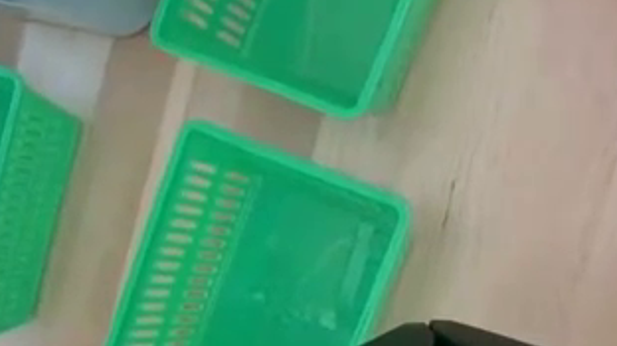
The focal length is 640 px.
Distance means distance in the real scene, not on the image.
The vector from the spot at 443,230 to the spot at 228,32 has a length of 6 inches.
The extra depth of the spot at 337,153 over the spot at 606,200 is 2 inches.
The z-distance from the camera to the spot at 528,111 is 12 inches.
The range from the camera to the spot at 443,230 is 12 inches.
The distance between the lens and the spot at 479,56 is 12 inches.
